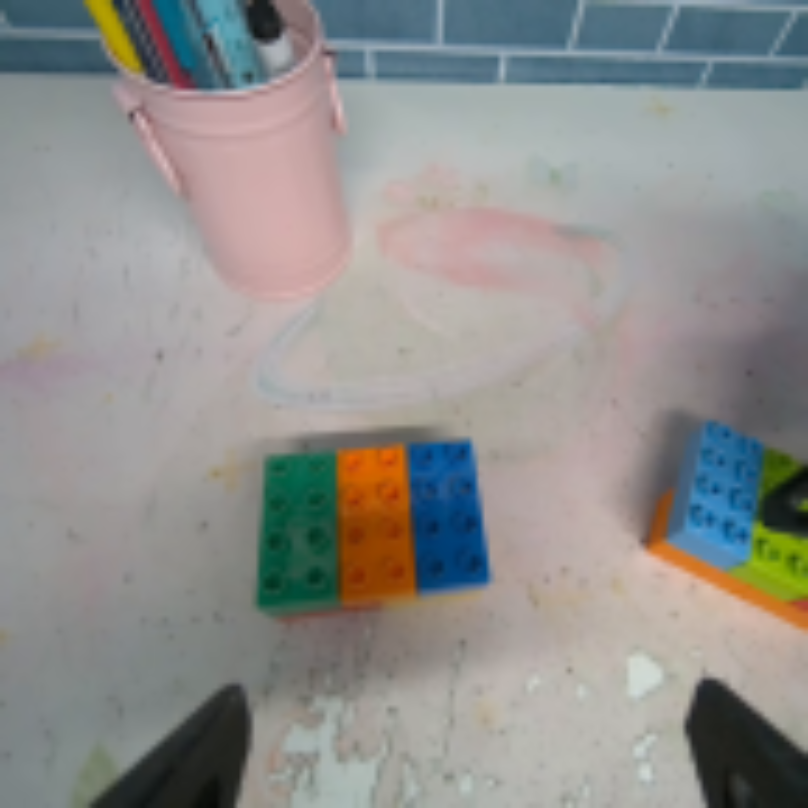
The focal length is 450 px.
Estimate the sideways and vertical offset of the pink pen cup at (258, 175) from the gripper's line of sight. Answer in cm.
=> left by 10.6, up by 9.3
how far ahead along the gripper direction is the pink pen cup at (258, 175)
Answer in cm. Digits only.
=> 19.2
